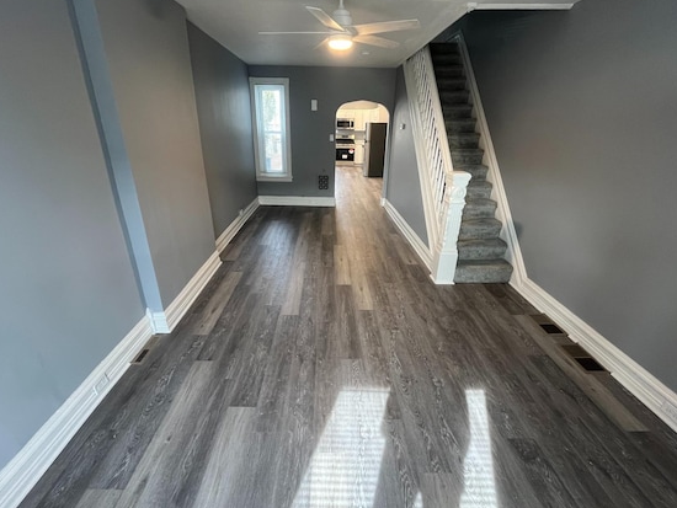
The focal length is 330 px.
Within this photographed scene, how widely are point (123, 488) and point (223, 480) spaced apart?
42 cm

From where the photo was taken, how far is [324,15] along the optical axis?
2.21m

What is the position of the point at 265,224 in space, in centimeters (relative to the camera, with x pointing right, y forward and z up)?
(-113, 498, 45)

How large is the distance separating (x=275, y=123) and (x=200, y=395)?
486cm

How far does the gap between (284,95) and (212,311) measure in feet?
13.6

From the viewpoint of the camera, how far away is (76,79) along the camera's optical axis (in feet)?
5.34

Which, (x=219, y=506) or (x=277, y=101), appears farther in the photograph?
(x=277, y=101)

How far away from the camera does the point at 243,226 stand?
4.82m

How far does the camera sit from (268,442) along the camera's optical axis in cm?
161

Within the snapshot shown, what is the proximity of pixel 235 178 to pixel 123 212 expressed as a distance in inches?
106

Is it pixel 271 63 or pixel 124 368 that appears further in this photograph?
pixel 271 63

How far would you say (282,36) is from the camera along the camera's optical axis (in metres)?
3.37

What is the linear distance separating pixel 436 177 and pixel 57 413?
11.5ft

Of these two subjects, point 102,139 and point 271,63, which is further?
point 271,63

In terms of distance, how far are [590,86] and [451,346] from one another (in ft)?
6.72

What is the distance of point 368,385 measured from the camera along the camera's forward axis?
6.57 feet

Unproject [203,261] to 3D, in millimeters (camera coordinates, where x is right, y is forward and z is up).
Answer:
(-1311, 3146, -72)

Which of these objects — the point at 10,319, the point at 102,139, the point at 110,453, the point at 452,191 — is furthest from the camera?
the point at 452,191

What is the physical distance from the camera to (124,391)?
1871 mm

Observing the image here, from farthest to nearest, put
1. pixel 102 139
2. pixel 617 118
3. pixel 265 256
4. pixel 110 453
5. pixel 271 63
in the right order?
1. pixel 271 63
2. pixel 265 256
3. pixel 617 118
4. pixel 102 139
5. pixel 110 453

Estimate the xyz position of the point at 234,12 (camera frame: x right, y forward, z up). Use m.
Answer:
(-0.85, 2.65, 1.95)

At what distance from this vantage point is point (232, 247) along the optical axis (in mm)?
4038

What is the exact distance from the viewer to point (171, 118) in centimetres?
243
